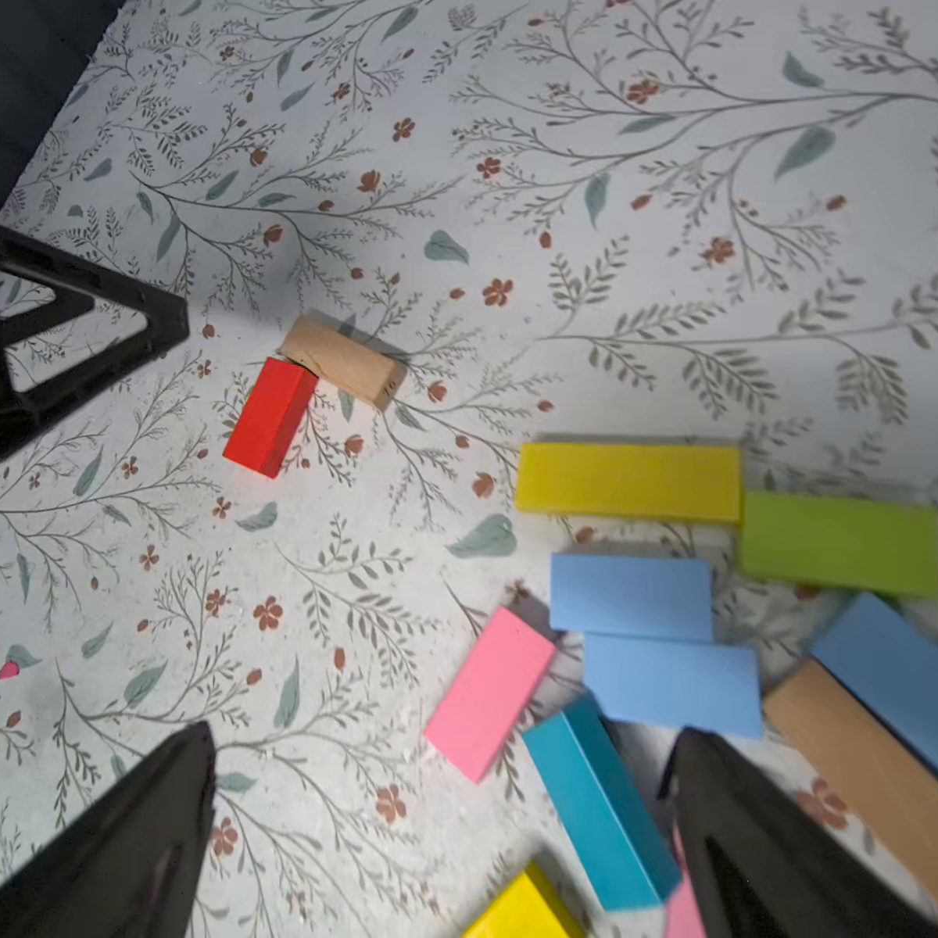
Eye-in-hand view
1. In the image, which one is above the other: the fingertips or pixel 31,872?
The fingertips.
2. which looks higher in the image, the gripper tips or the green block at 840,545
The green block at 840,545.
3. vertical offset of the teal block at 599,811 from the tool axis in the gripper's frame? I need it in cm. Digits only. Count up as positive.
-9.3
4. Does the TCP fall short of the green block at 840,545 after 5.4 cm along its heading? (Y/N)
Y.
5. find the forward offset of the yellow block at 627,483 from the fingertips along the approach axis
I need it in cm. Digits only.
13.2
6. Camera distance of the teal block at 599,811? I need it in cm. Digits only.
18.0
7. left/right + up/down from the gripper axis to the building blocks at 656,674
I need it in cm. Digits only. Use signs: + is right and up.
7.7, -6.8
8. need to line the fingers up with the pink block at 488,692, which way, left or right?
right
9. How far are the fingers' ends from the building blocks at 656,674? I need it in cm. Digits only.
13.0
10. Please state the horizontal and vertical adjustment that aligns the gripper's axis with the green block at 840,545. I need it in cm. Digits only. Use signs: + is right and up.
14.0, -2.3
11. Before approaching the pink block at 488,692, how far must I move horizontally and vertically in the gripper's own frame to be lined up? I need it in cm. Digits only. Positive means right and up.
1.5, -8.7
